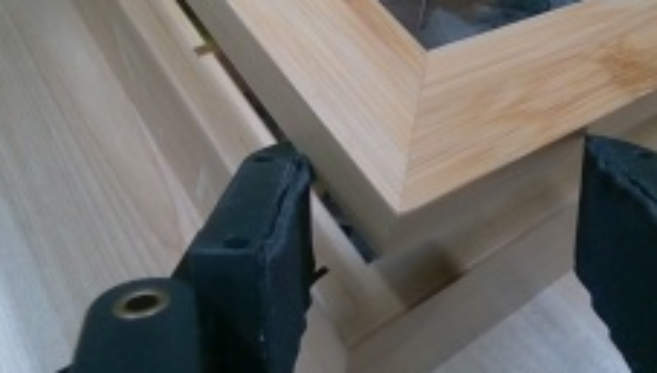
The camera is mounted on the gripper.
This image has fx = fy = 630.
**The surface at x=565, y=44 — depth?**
11.0 centimetres.

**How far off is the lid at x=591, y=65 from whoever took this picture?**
10.6 centimetres.

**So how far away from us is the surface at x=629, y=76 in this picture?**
10.6 centimetres.

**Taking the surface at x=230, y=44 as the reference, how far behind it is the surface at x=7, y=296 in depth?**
8.0 centimetres.

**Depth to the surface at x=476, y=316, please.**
16.4 centimetres.

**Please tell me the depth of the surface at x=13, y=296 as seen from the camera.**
19.6 centimetres.

